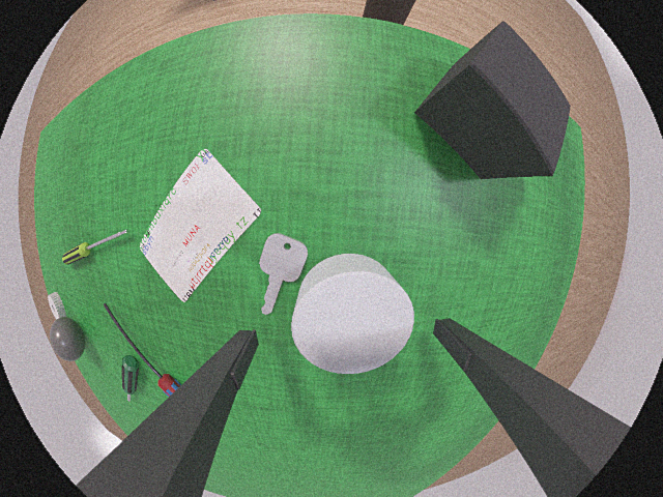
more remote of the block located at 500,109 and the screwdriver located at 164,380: the screwdriver
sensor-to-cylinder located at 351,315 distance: 9.0 cm
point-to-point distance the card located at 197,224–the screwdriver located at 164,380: 14.6 cm
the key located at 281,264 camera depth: 11.5 cm
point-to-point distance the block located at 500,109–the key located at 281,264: 12.7 cm
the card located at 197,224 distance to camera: 11.0 cm
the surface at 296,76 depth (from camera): 9.4 cm
